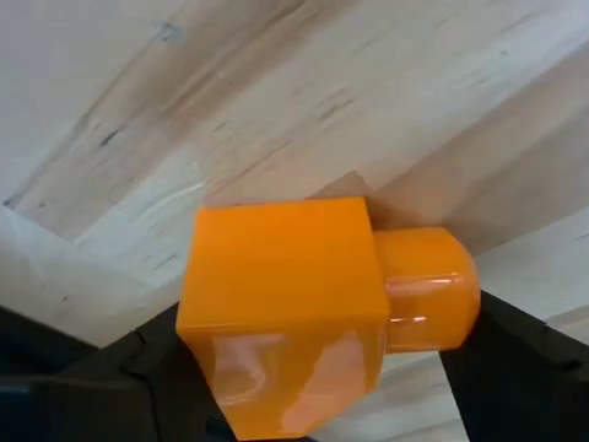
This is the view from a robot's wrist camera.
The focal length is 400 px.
| depth of the spot at (x=200, y=416) | 9 centimetres. |
| 3D dist the pale wooden table at pixel (x=76, y=100) to the round stud at pixel (x=425, y=289) | 7 centimetres. |
| camera-to-round stud at pixel (x=425, y=289) distance | 8 centimetres. |
| estimated depth of the pale wooden table at pixel (x=76, y=100) | 7 centimetres. |
| nearer the camera, the spot at (x=185, y=55) or the spot at (x=106, y=329) | The spot at (x=185, y=55). |
